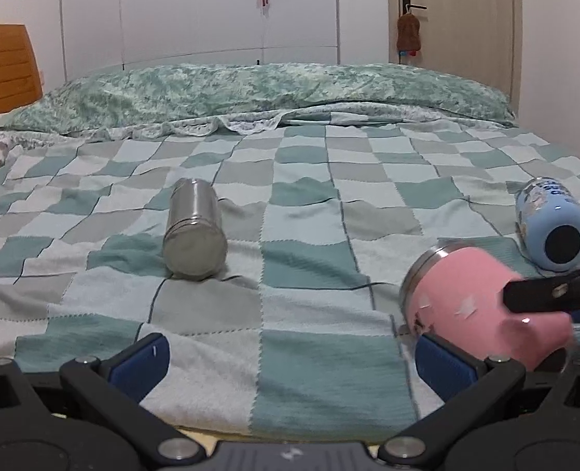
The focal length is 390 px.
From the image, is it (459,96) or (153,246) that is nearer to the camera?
(153,246)

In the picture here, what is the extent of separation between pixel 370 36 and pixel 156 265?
211.1 centimetres

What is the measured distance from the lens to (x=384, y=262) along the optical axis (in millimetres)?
384

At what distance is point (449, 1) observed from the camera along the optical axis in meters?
1.91

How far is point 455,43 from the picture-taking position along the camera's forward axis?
2027mm

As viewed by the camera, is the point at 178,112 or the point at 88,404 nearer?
the point at 88,404

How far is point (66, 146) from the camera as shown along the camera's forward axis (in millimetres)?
839

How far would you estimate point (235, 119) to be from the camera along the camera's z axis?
1.02m

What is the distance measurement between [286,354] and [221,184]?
1.351 ft

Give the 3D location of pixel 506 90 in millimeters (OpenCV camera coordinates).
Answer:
(1424, -961, 2147)

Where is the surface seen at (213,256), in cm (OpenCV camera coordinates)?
(-7.4, 2.0, 37.0)

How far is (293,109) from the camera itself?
3.379 feet

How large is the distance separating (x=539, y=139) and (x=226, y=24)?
179.8 centimetres

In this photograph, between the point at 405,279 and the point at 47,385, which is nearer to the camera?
the point at 47,385

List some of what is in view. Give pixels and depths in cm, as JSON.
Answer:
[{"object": "pink cup", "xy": [466, 304], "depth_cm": 21.5}, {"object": "steel cup", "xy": [193, 239], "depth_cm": 36.0}, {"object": "light blue cup", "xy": [554, 230], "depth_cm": 33.5}]

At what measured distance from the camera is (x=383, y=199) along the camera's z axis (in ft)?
1.79

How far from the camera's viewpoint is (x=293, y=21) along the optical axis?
77.98 inches

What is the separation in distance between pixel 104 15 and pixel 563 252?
8.293 feet
